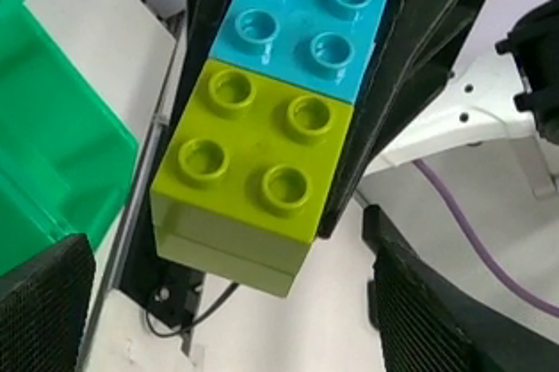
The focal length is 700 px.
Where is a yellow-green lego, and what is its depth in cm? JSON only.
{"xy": [243, 184], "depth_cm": 12.9}
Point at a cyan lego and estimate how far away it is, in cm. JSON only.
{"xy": [301, 20], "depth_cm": 14.6}
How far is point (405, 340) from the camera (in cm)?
11.8
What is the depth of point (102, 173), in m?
0.553
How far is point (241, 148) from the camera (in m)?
0.132
